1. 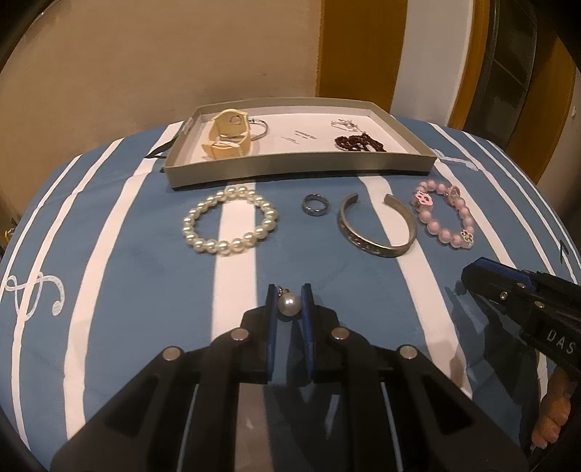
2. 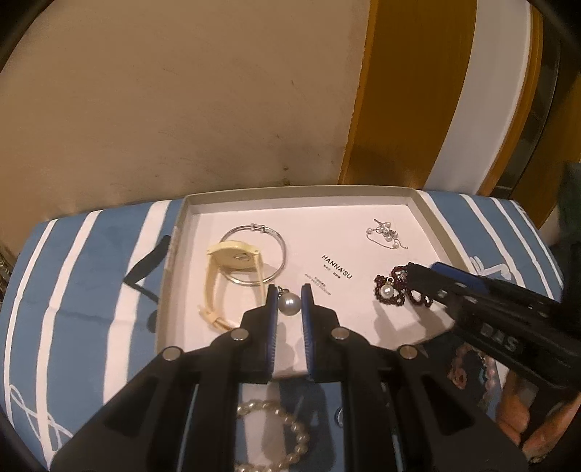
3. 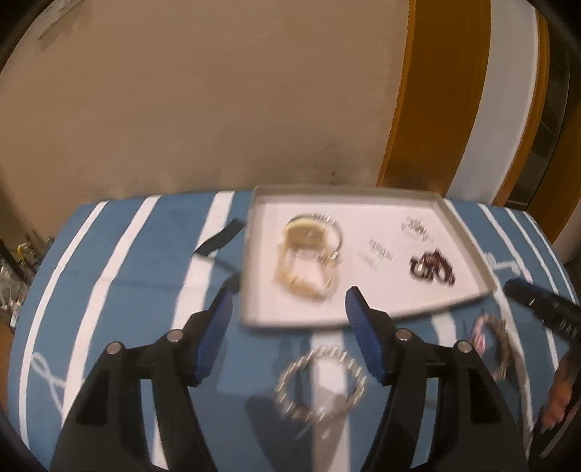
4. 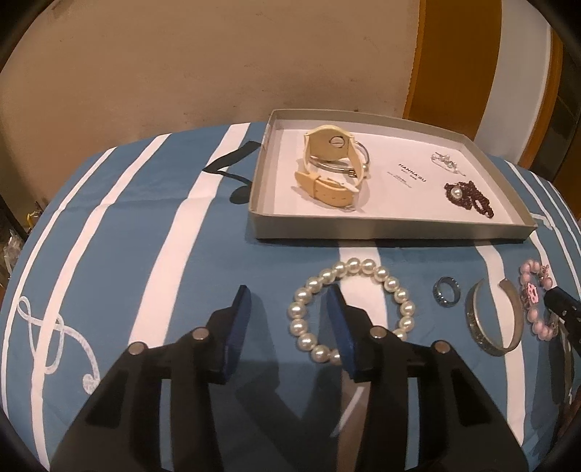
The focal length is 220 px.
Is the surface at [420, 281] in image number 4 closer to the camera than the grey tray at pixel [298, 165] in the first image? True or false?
true
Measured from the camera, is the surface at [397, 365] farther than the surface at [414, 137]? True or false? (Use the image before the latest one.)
false
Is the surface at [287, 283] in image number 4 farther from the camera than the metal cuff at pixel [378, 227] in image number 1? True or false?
false
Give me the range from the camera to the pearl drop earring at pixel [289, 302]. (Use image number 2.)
127 mm
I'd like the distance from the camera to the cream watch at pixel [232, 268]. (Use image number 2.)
205 mm
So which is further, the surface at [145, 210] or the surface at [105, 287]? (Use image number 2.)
the surface at [145, 210]
